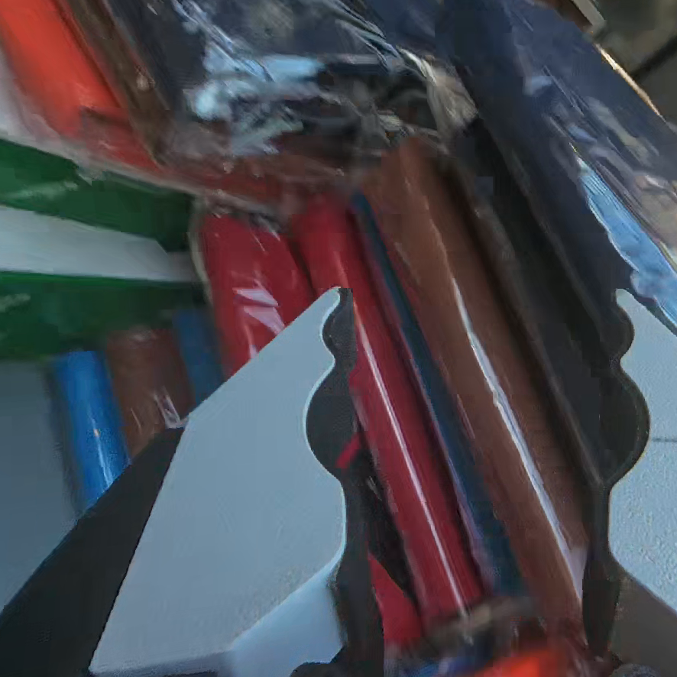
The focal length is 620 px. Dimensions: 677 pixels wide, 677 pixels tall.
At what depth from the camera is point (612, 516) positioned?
0.234 ft

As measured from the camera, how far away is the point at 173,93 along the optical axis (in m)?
0.271

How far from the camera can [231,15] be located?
0.271 m

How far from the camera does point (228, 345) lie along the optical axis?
0.371 metres

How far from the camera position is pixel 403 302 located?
14.45 inches

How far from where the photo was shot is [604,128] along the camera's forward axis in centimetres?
27.8

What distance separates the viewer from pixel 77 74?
0.330 metres
